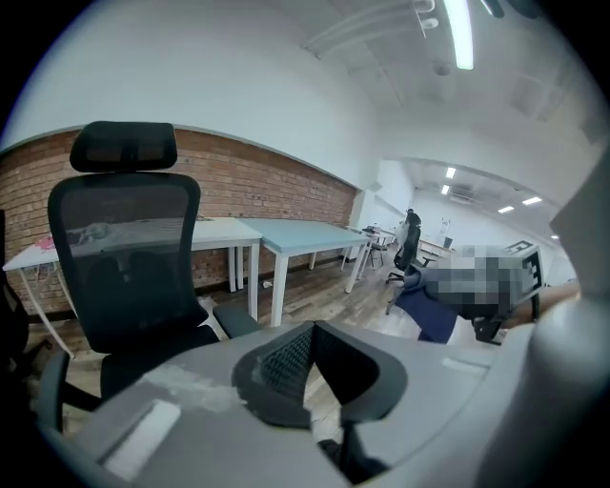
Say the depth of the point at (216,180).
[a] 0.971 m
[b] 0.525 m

a

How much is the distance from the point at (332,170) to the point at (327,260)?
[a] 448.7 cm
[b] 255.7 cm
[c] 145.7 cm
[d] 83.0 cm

c

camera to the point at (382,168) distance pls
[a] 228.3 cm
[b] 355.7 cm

a

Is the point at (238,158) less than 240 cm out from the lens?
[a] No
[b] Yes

b

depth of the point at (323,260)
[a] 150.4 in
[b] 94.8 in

b

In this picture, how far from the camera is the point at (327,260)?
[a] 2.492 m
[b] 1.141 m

a

